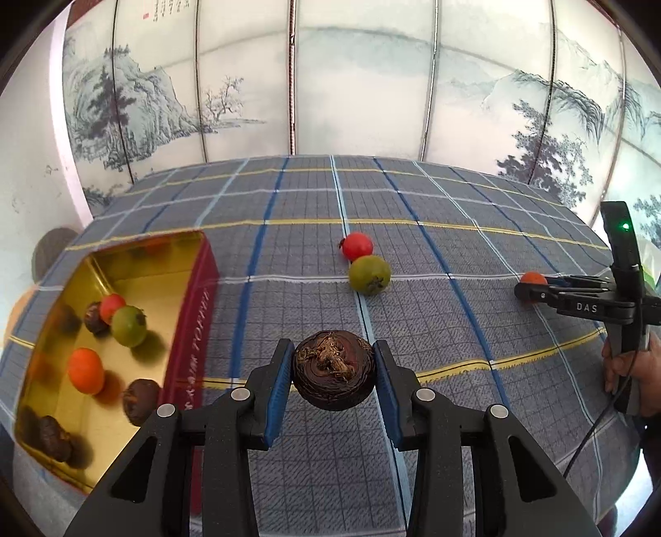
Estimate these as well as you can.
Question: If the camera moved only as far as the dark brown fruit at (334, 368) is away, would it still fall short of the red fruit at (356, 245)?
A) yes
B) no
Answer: A)

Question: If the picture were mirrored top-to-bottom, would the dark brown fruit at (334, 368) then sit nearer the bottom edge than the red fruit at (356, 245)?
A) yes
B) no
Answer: B)

